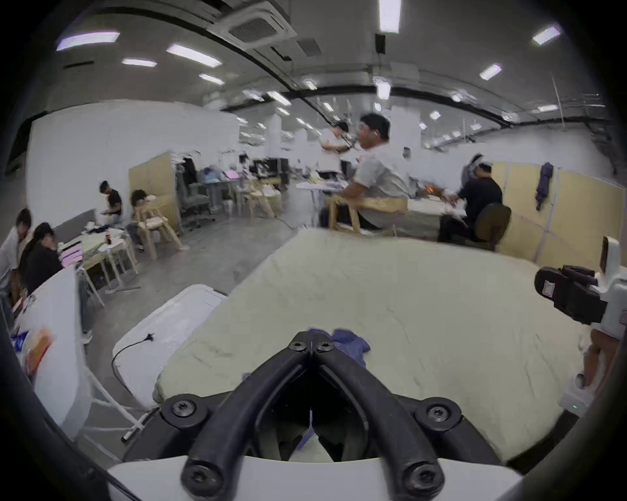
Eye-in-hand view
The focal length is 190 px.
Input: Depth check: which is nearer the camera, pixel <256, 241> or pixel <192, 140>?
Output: pixel <256, 241>
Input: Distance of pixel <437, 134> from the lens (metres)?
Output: about 4.89 metres
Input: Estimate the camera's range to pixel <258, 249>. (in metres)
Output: about 2.08 metres
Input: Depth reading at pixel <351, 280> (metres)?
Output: about 0.68 metres
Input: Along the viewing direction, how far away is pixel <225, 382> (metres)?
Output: about 0.31 metres
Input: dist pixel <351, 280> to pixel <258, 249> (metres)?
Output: about 1.60 metres
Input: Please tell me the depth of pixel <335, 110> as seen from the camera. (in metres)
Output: about 6.16 metres
